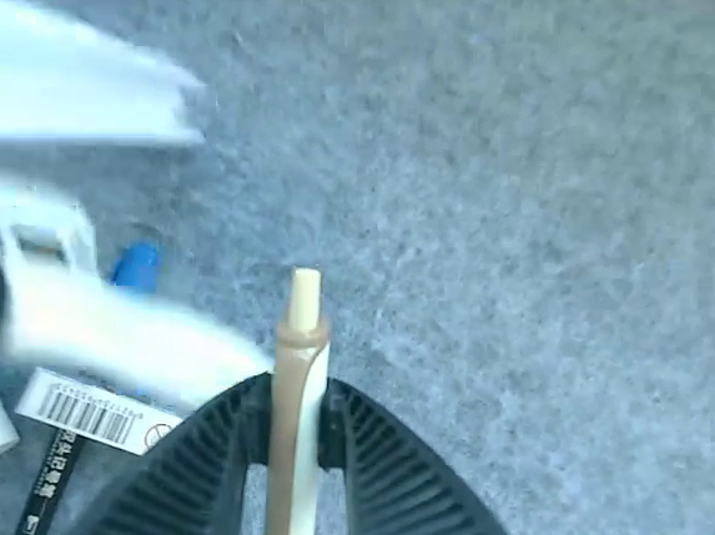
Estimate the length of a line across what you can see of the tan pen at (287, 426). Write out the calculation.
Physical size ≈ 1.0 cm
Edge pixels: (271, 425), (317, 428)
Size in the image = √((317 - 271)² + (428 - 425)²) = 46 px
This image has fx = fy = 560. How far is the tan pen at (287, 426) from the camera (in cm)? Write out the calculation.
Depth = focal length · physical size / size in the image = 560 · 1.0 / 46 = 12.2 cm
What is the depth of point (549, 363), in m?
0.213
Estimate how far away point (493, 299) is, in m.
0.215
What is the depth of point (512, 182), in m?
0.221
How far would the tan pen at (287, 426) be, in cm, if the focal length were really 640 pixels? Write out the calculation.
Depth = focal length · physical size / size in the image = 640 · 1.0 / 46 = 13.9 cm
